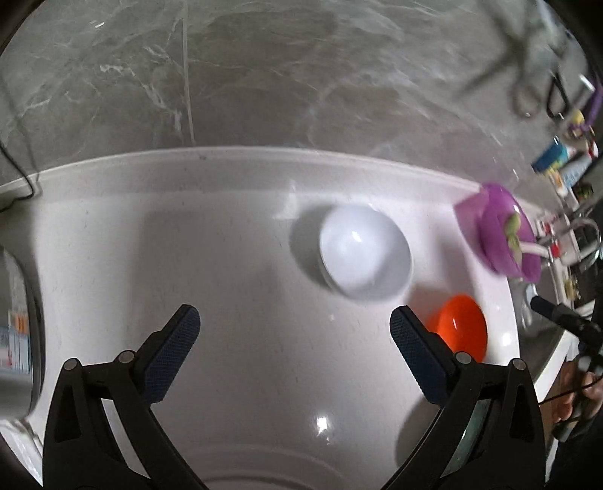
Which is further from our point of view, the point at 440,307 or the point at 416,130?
the point at 440,307

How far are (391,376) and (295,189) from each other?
0.845 ft

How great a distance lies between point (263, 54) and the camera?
0.415ft

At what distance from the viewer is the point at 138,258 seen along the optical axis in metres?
0.22

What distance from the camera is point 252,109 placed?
0.18 meters

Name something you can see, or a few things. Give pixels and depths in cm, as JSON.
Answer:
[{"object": "slick white speckled counter", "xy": [234, 264], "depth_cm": 24.7}, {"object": "grey marble wall", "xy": [264, 75], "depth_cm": 14.6}]

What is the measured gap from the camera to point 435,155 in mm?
247

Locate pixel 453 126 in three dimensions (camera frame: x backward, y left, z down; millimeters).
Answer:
(-196, -190, -144)

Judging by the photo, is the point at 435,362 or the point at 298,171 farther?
the point at 298,171

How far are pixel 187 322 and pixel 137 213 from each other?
226 mm

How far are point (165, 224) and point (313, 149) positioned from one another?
19.1 centimetres

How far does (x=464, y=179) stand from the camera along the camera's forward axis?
297 millimetres

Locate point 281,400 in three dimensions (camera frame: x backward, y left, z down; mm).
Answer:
(-197, 11, 154)

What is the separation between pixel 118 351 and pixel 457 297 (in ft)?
1.35

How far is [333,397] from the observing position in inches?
8.17

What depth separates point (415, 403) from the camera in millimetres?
212

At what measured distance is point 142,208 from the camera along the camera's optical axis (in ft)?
0.80

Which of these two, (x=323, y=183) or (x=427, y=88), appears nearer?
(x=427, y=88)
